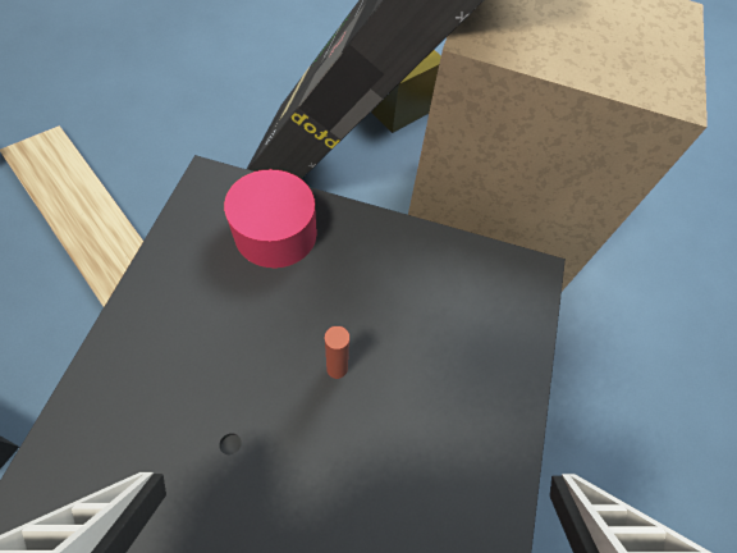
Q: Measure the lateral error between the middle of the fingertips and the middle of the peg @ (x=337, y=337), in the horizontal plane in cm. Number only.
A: 4.5
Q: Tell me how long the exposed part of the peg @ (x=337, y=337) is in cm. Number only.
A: 3.0
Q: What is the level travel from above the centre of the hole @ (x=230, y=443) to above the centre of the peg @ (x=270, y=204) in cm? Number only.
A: 8.3
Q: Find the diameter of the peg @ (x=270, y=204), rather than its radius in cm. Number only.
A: 3.2
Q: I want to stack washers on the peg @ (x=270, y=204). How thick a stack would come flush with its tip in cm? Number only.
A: 1.9
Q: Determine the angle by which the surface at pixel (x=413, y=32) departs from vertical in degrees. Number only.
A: 0
